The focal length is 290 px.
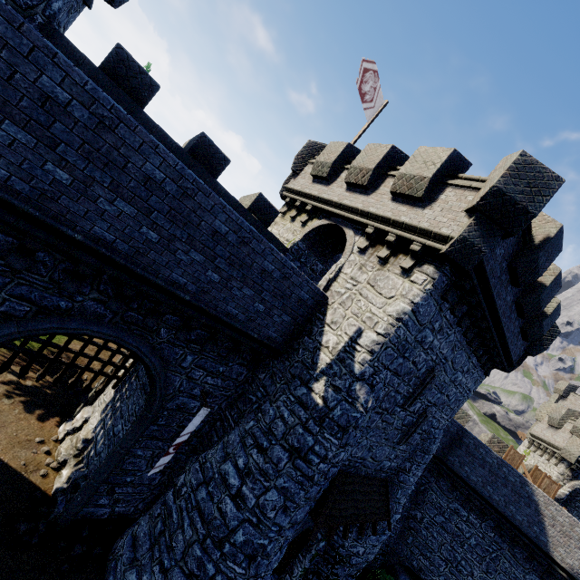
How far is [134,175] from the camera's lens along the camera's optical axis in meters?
5.99

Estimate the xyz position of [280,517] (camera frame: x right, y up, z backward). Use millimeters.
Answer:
(-262, -6275, -7984)

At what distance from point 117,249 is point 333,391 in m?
6.76

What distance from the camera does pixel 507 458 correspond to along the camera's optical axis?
21.1 meters

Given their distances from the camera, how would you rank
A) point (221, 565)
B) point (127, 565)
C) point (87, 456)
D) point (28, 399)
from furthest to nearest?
1. point (28, 399)
2. point (87, 456)
3. point (127, 565)
4. point (221, 565)

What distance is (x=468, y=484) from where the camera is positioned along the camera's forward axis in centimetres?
1833

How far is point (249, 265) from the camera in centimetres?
824

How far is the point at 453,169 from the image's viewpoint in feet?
30.8

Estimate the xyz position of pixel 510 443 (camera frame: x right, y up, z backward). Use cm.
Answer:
(5189, -3612, -6819)

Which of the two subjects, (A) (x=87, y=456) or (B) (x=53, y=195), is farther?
(A) (x=87, y=456)

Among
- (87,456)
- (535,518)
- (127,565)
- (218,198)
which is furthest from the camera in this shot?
(535,518)

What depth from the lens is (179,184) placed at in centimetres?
648

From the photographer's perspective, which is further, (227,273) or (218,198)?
(227,273)

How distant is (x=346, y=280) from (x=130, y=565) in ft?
36.7

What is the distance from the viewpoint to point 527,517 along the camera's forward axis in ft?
56.6

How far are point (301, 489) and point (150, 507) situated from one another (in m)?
6.52

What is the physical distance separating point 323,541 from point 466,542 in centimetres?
1212

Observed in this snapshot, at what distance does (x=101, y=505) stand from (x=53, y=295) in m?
7.98

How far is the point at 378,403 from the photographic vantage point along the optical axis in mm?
9398

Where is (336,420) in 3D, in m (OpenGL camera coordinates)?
(1.33, -3.73, -8.27)

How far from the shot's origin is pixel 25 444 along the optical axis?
10.8 metres

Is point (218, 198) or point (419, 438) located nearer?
point (218, 198)

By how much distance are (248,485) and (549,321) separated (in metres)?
13.5
